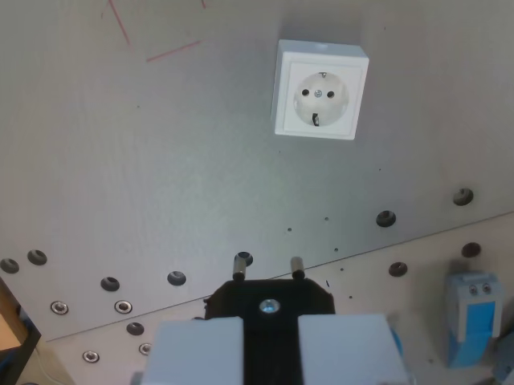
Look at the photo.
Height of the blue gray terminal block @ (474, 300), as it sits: 40 mm
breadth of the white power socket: 62 mm
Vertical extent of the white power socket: 54 mm
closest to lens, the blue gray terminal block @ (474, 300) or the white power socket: The white power socket
